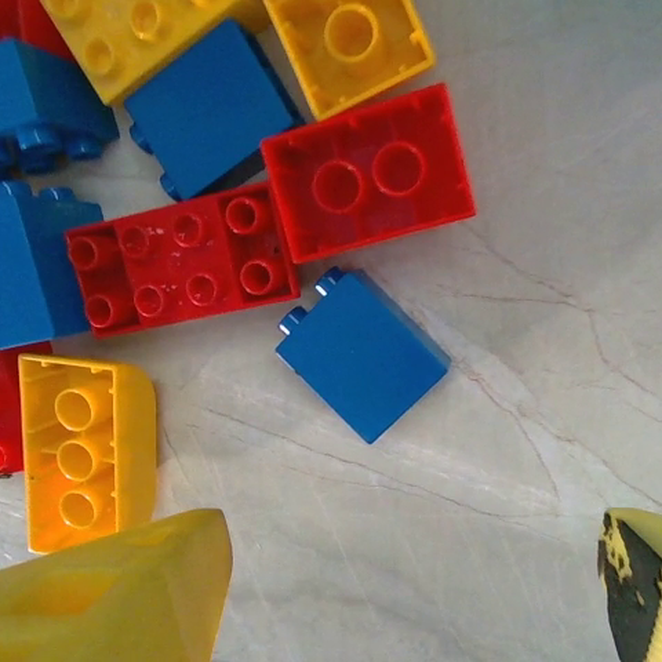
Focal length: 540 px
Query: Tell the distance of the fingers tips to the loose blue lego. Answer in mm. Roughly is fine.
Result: ~65 mm
